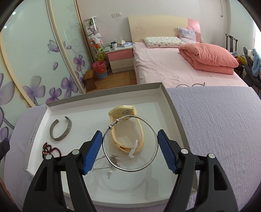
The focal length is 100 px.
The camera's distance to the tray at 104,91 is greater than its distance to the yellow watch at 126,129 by 40 millimetres.
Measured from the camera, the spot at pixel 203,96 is 202 millimetres away.
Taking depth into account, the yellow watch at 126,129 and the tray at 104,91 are 97 millimetres apart.
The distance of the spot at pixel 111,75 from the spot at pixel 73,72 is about 732 millimetres.
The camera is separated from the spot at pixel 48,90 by 790 millimetres.
